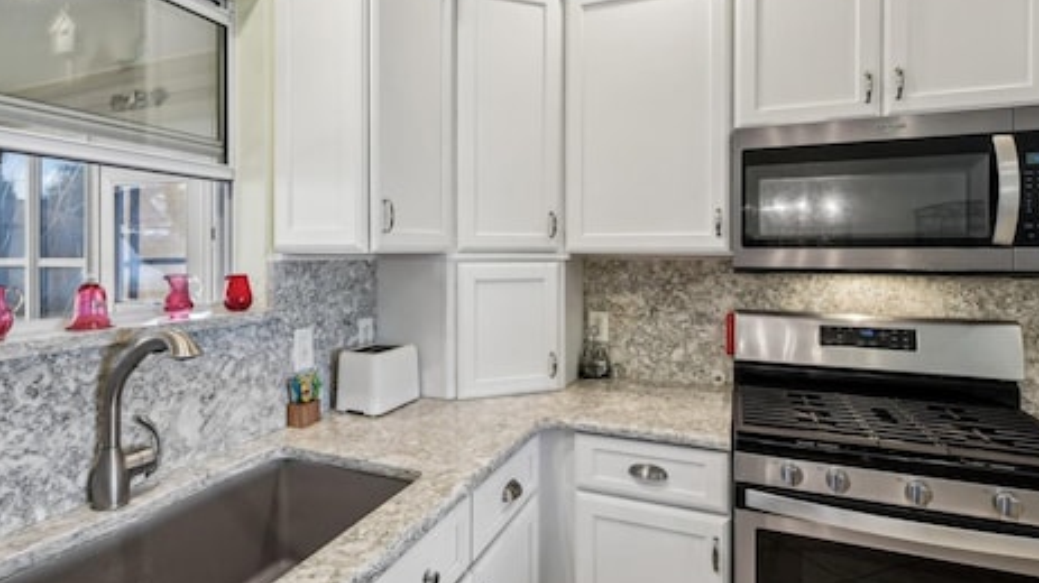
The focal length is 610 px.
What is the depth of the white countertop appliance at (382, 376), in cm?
189.2
